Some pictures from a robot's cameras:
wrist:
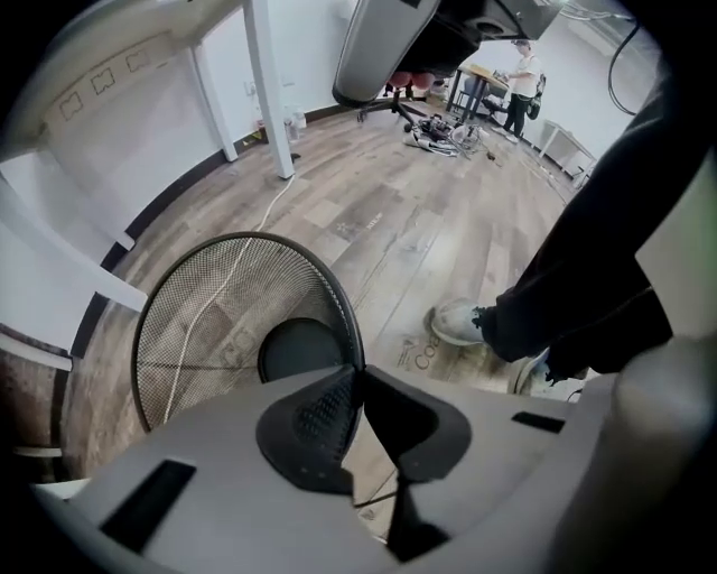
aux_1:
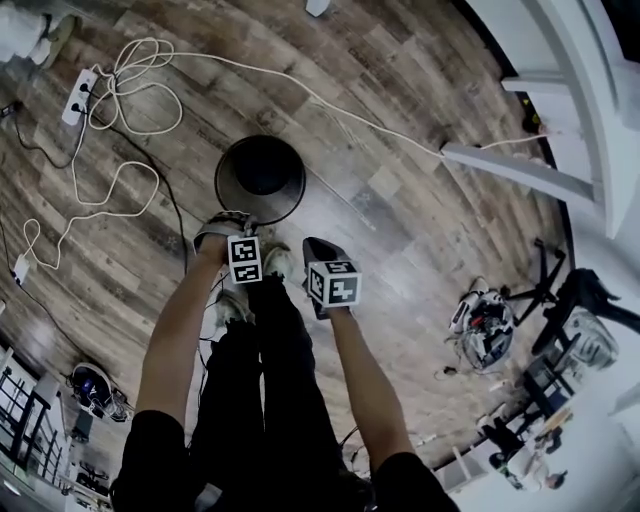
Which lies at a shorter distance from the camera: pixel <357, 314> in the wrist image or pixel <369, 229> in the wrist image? pixel <357, 314> in the wrist image
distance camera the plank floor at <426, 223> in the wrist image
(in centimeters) 53.2
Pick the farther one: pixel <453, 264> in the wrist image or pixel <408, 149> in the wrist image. pixel <408, 149> in the wrist image
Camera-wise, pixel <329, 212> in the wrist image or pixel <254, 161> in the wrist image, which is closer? pixel <329, 212> in the wrist image
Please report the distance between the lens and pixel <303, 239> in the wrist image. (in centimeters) 48.5
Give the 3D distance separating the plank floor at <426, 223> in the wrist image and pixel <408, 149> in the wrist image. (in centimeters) 65.0
